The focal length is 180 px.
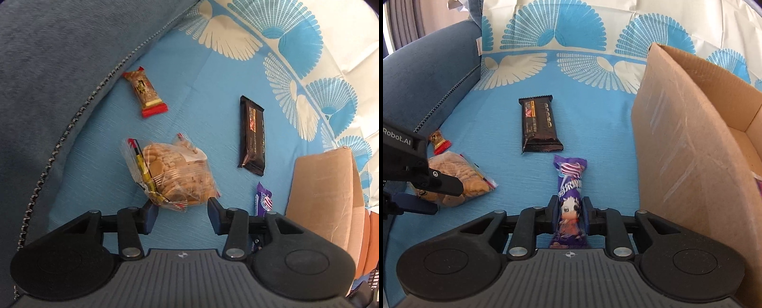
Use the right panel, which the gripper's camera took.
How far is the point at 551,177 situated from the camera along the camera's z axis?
0.199 meters

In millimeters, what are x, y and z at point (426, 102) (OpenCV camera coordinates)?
(-247, -96, 214)

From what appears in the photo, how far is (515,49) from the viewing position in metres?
0.382

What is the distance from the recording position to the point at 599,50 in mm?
396

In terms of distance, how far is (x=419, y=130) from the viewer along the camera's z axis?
0.211m

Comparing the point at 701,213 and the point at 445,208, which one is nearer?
the point at 701,213

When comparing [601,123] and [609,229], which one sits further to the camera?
[601,123]

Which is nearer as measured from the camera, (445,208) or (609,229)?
(609,229)

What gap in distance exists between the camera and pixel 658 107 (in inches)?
6.17

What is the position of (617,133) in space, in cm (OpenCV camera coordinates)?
(6.7, -3.7, 24.9)

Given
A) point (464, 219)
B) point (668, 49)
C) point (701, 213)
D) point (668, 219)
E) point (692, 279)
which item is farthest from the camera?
point (668, 49)

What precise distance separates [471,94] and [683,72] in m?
0.389

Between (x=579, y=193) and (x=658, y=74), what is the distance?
14.6cm

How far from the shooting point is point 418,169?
8.8 cm

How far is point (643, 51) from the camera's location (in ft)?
1.265

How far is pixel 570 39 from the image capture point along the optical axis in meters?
0.379

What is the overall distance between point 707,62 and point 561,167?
26.0cm

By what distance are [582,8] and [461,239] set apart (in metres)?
0.502

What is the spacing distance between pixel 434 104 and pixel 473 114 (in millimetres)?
83

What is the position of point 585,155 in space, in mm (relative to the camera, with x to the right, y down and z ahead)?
(19, -4, 221)

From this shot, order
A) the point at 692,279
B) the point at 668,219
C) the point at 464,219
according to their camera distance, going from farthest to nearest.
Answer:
1. the point at 464,219
2. the point at 668,219
3. the point at 692,279

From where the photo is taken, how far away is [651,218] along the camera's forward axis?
0.081 m

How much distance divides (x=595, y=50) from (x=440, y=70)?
368 mm
